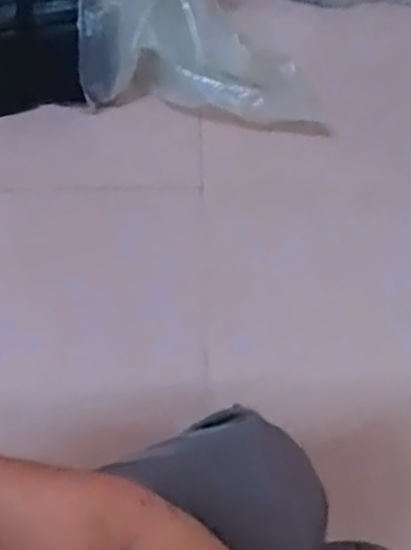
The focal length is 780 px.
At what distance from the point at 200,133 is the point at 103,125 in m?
0.155

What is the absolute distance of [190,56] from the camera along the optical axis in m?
1.129

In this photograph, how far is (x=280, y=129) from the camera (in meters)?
1.149

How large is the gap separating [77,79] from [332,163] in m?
0.399

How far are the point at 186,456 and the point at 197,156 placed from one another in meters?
0.778

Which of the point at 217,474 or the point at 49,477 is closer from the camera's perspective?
the point at 49,477

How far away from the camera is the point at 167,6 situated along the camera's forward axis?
106.0cm

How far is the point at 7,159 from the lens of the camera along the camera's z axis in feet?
4.178

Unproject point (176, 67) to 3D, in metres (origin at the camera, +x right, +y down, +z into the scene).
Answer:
(-0.041, -0.296, 1.096)

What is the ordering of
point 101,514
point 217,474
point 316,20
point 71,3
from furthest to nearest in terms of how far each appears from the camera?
point 316,20, point 71,3, point 217,474, point 101,514

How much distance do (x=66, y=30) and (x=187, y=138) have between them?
0.778 feet

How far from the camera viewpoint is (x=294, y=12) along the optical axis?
1284mm

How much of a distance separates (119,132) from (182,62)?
0.163m

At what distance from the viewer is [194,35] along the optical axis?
109.9cm

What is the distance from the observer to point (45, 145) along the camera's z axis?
1247 millimetres

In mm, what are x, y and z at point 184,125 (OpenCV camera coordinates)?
(-32, -228, 1179)

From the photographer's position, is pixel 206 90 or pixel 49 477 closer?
pixel 49 477

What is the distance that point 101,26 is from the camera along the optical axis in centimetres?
108.7

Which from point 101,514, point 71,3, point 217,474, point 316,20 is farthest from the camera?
point 316,20

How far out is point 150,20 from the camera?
1.072m

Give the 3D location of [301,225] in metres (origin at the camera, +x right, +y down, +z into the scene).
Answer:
(0.140, -0.072, 1.130)

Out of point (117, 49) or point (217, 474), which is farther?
point (117, 49)

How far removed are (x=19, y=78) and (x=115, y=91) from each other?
14.1cm
